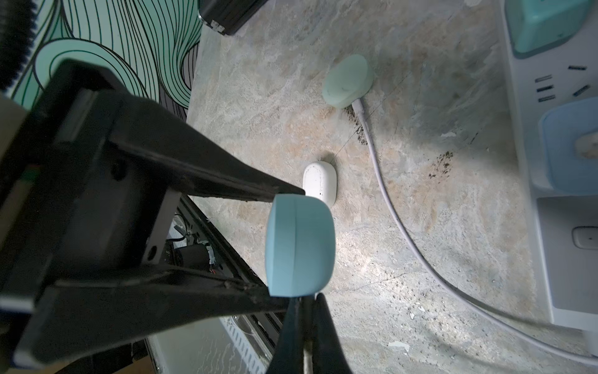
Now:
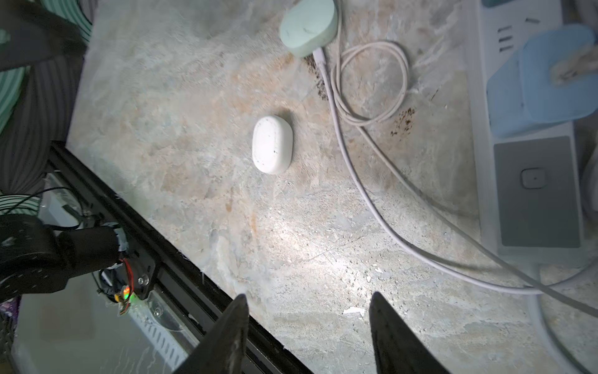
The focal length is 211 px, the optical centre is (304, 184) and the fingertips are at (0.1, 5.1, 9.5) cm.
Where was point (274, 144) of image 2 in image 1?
[320, 187]
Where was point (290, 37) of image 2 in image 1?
[330, 95]
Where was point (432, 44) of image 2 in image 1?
[469, 87]
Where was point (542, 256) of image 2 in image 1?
out of view
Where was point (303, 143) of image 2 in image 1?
[346, 183]
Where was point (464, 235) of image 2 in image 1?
[517, 285]
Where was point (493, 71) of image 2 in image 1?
[531, 122]
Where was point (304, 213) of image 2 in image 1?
[348, 246]
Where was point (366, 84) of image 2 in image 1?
[402, 129]
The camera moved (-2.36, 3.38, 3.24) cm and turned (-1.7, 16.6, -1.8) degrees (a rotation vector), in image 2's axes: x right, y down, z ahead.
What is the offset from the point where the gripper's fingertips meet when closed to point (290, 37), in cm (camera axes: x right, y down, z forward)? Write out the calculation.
In image 1: (330, 95)
Lens distortion: small
With the camera's turn undone = (330, 95) rotated by (1.7, -16.6, 1.8) degrees = (271, 87)
Parallax in y = 87 - 37 = 50 px
Pixels from centre = 87 - 184 = -97 px
Depth = (focal length * move down - pixels from centre * move ahead) / parallax = (211 * 3.38 - (-97) * 3.24) / 50 = (713.18 - (-314.28)) / 50 = 1027.46 / 50 = 20.5 cm
Right of the camera: about -1.4 cm
Down from the camera: about -13.4 cm
From the fingertips = (right, down, depth) - fingertips = (-1.4, -13.4, 20.5) - (0.1, 5.1, 9.5) = (-1.5, -18.5, 11.0) cm
Between the fingers? no
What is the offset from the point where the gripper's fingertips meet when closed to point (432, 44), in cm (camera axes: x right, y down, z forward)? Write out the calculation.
In image 1: (469, 87)
Lens distortion: small
With the camera's turn undone = (469, 87) rotated by (1.7, -16.6, 1.8) degrees = (391, 99)
Parallax in y = 99 - 44 = 55 px
Pixels from centre = 99 - 184 = -85 px
Depth = (focal length * move down - pixels from centre * move ahead) / parallax = (211 * 3.38 - (-85) * 3.24) / 55 = (713.18 - (-275.4)) / 55 = 988.58 / 55 = 18.0 cm
Right of the camera: about 11.0 cm
Down from the camera: about -11.3 cm
From the fingertips = (right, down, depth) - fingertips = (11.0, -11.3, 18.0) - (0.1, 5.1, 9.5) = (10.9, -16.4, 8.5) cm
Between the fingers? no
